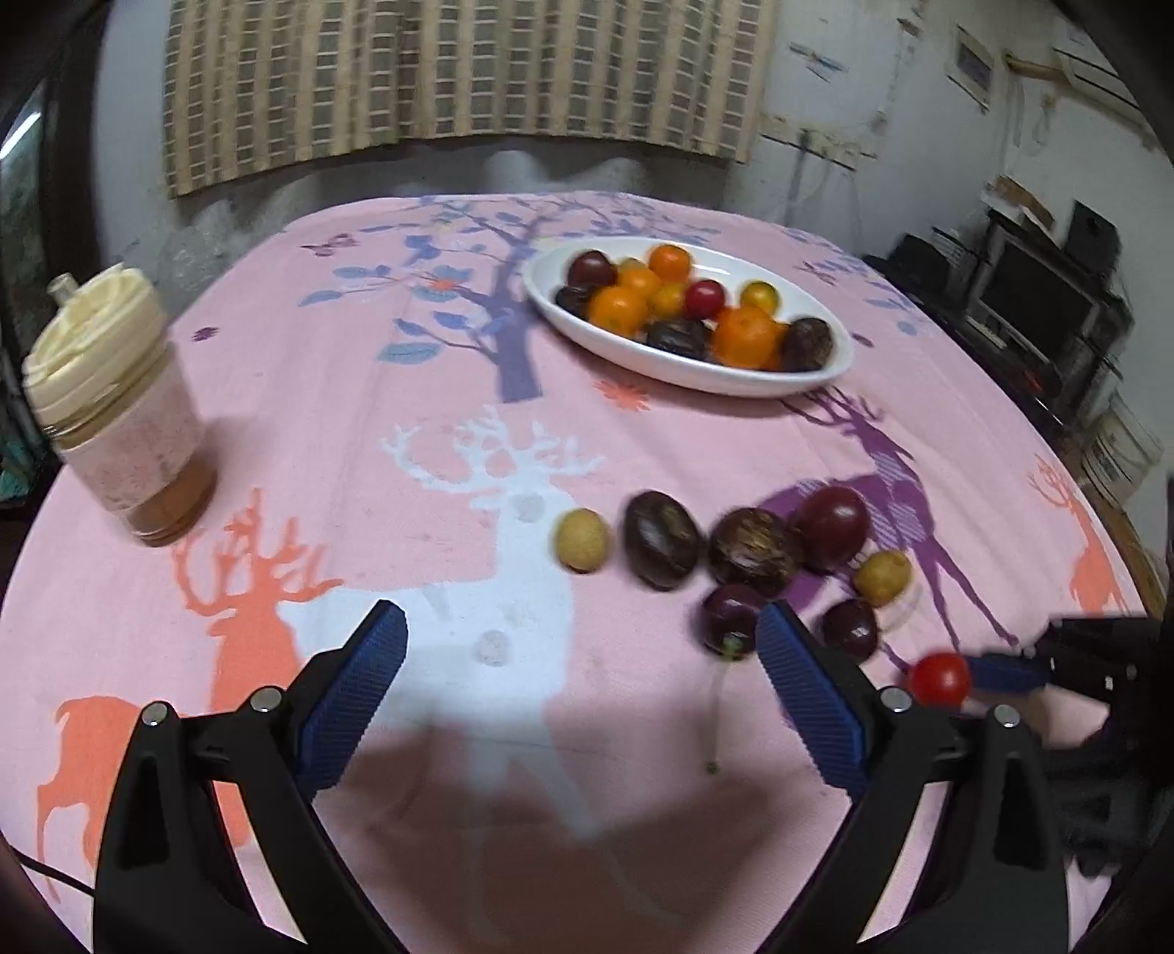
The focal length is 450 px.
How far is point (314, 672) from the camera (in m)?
0.074
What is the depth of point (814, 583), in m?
0.181
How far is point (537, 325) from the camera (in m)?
0.294
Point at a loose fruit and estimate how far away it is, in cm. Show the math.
Position in the image: (660, 539)
Opposite edges: (625, 507), (692, 574)
Size in pixels = √((692 - 625)² + (574 - 507)²) = 95 px
Real size ≈ 3.6 cm
Distance = focal length × real size / size in pixels = 450 × 3.6 / 95 = 17.1 cm
